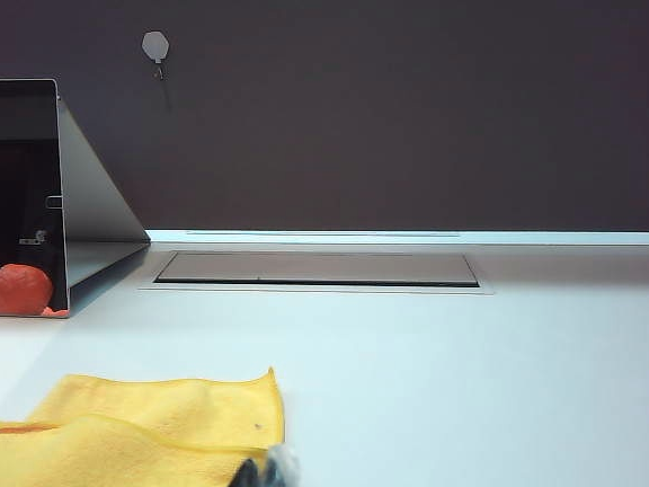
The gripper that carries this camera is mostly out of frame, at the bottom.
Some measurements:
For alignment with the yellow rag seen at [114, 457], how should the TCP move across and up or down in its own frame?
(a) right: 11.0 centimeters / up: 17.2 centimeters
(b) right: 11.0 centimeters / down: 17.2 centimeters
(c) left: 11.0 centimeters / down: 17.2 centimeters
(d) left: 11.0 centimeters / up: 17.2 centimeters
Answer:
c
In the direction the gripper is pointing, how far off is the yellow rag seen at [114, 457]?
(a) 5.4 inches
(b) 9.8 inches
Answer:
a
